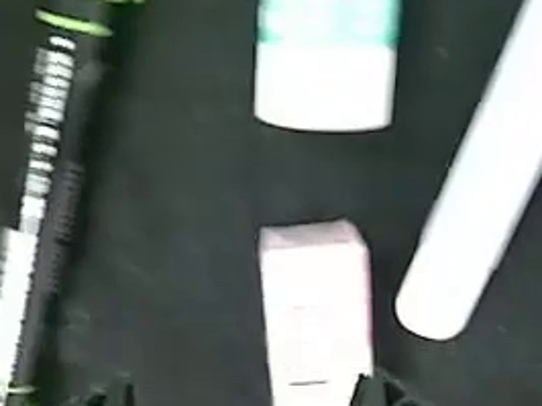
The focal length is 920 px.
<question>Less than 75 mm from the camera: is that where the small white eraser seen at (310, 382) is?</question>
<answer>No.</answer>
<question>Less than 100 mm from the camera: is that where point (137, 172) is?</question>
<answer>No.</answer>
<question>Less than 80 mm from the camera: is that where point (151, 211) is?</question>
<answer>No.</answer>
<question>Less than 100 mm from the camera: is that where point (488, 37) is?</question>
<answer>No.</answer>
